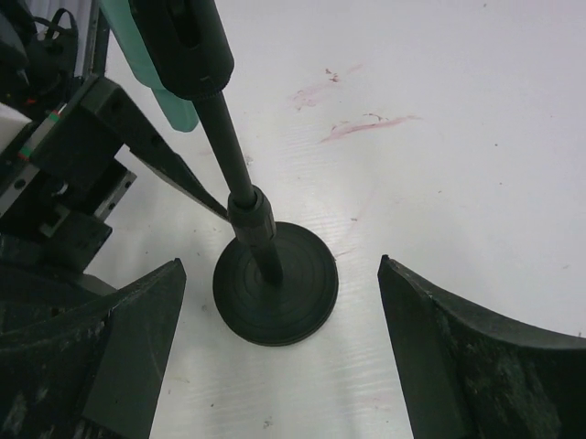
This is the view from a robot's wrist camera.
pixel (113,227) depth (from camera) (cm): 35
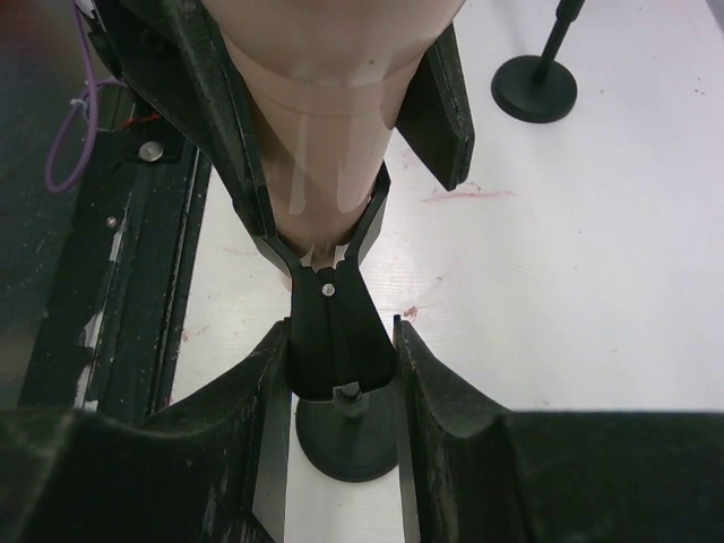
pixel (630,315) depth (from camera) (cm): 46
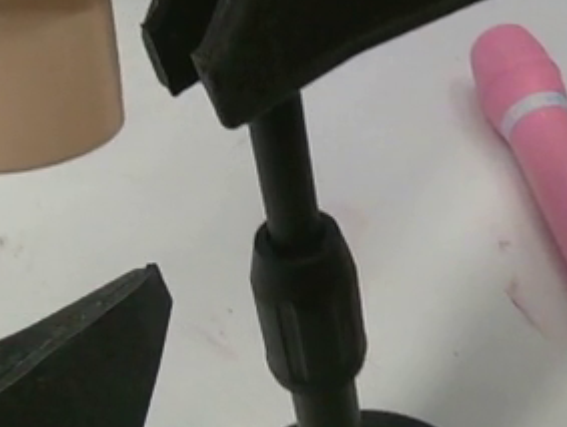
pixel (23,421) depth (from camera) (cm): 10
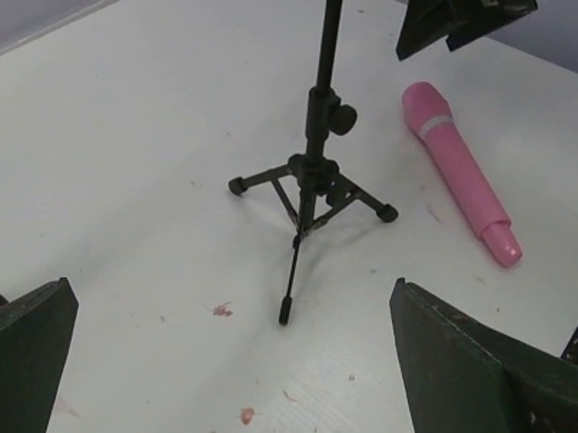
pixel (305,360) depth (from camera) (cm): 44
